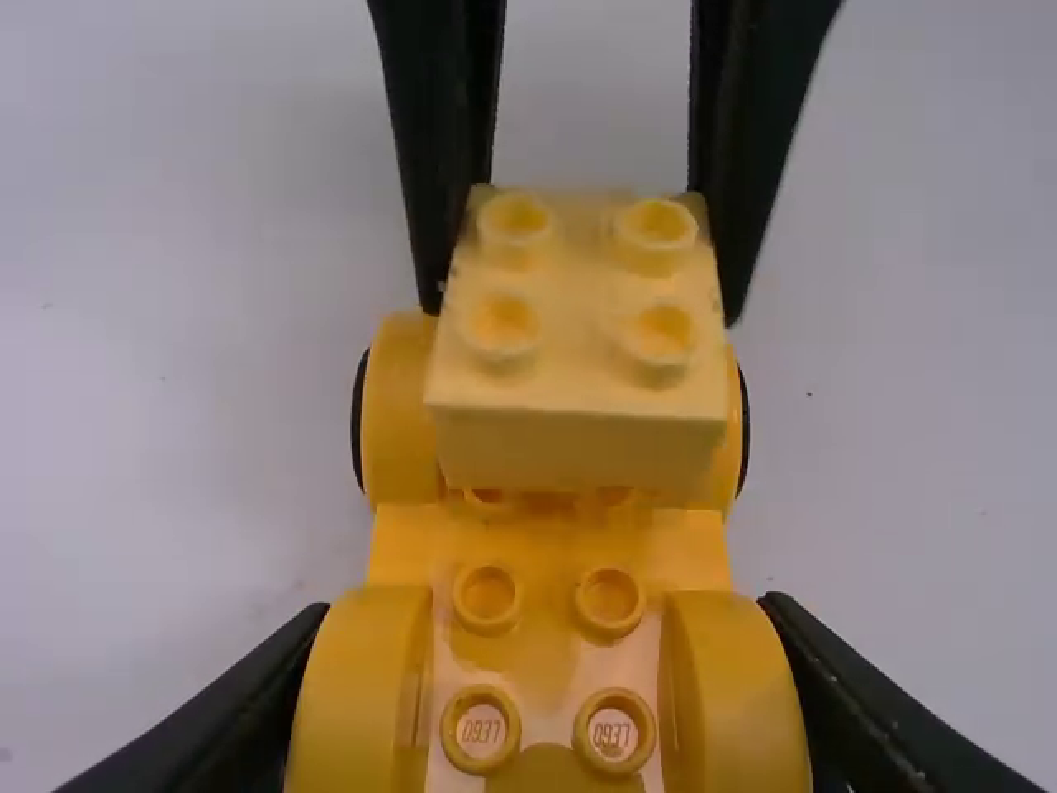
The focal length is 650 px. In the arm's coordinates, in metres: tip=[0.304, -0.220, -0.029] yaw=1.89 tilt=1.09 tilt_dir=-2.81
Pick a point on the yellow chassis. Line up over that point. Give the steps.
Yellow chassis: at (545, 550)
Spot straight below the gripper: (545, 636)
Offset right in the image ≈ 0.001 m
Offset up in the image ≈ 0.009 m
Image right, in the arm's axes = (cos(yaw), sin(yaw)) = (cos(1.89), sin(1.89)) = (-0.314, 0.949)
Image up, in the arm's axes = (-sin(yaw), cos(yaw)) = (-0.949, -0.314)
Move = offset right · image right + offset up · image up = 0.001 · (-0.314, 0.949) + 0.009 · (-0.949, -0.314) = (-0.009, -0.002) m
Goal = tip + move = (0.304, -0.220) + (-0.009, -0.002) = (0.295, -0.222) m
Distance to move = √((-0.009)² + (-0.002)²) = 0.009 m
Lined up already (within 0.02 m)? 0.009 < 0.02, so yes
